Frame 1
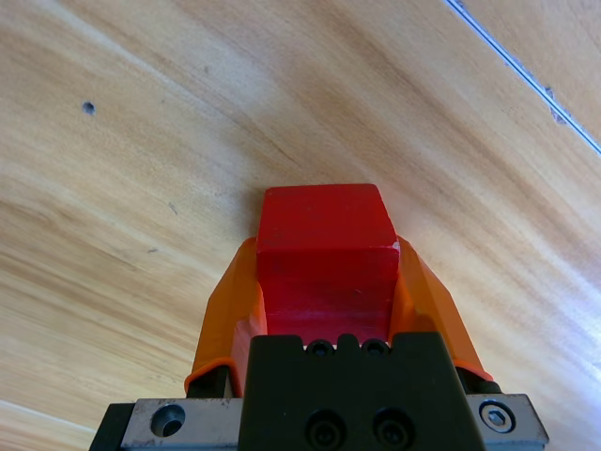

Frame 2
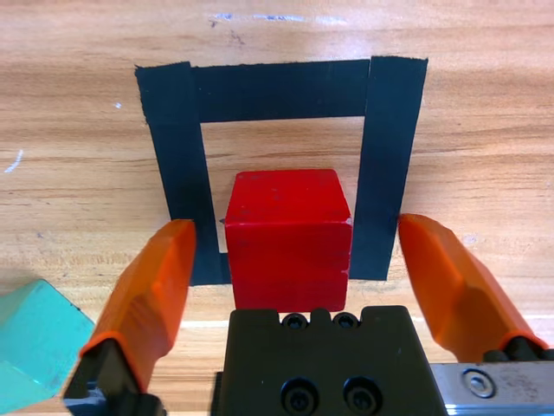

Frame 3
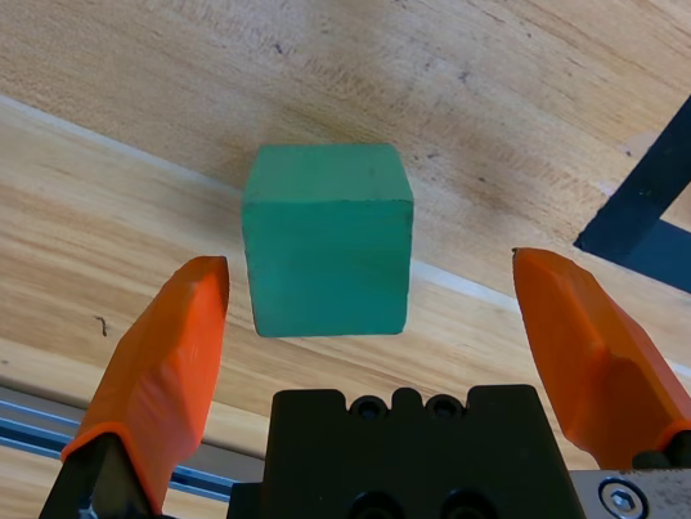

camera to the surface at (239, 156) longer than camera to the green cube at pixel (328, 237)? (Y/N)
Y.
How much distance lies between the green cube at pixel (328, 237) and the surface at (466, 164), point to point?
6 cm.
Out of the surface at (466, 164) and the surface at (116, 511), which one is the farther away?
The surface at (466, 164).
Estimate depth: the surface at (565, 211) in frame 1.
14 cm.
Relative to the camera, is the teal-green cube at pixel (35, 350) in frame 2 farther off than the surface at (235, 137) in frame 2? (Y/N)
Y.
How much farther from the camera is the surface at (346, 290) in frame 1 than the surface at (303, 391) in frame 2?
5 cm.
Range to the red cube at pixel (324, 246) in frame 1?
10 cm.
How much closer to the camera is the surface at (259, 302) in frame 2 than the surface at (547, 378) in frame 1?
8 cm.
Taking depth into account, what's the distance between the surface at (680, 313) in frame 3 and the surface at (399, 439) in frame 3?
16 cm.
